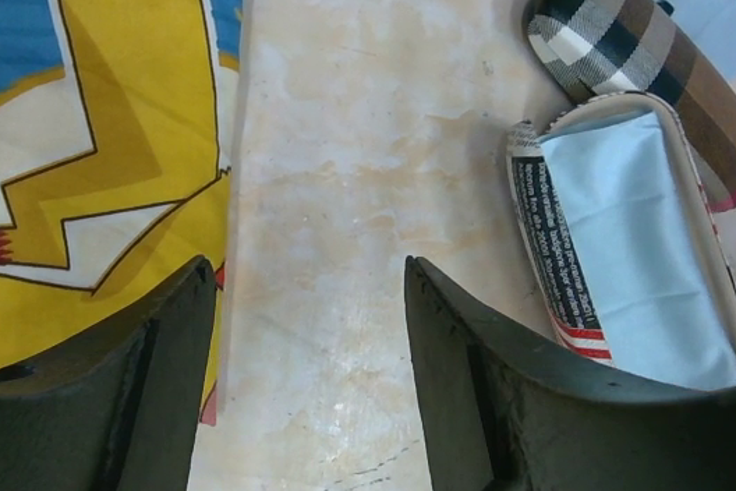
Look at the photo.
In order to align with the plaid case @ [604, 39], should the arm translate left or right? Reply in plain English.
It's right for the plaid case.
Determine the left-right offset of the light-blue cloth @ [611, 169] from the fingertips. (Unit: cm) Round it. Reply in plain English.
About 14 cm to the right, I think.
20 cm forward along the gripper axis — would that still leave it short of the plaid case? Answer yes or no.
No.
